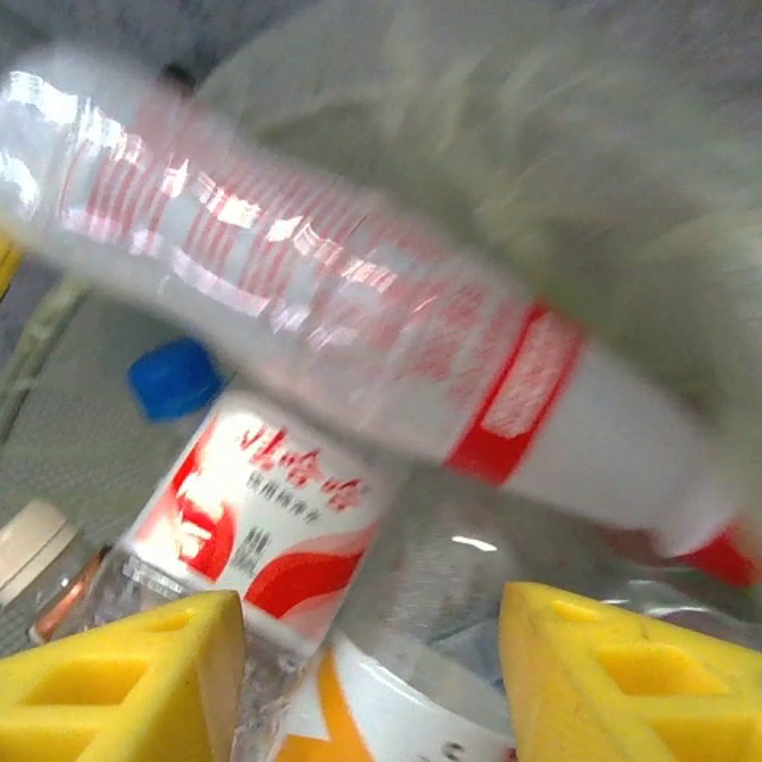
how do i move the hand so it points straight at the bottle at [383, 326], left/right and up/down
A) 0.1 inches to the right, 1.0 inches down
B) 0.1 inches to the right, 1.0 inches up
B)
Looking at the image, how far left or right of the fingertips is the red label at [531, 381]?
A) 1.4 inches to the right
B) 1.4 inches to the left
A)
I'm the arm. In my wrist camera, how far is the red label at [531, 381] above or below where I'm pointing (inches)?
0.6 inches up
How deep is the bottle at [383, 326] relative to the fingertips, in the gripper's pointing direction?
A) 1.0 inches
B) 2.2 inches
B)
After going 5 inches forward, am I still short of the red label at [531, 381]?
A) Yes
B) No
B)
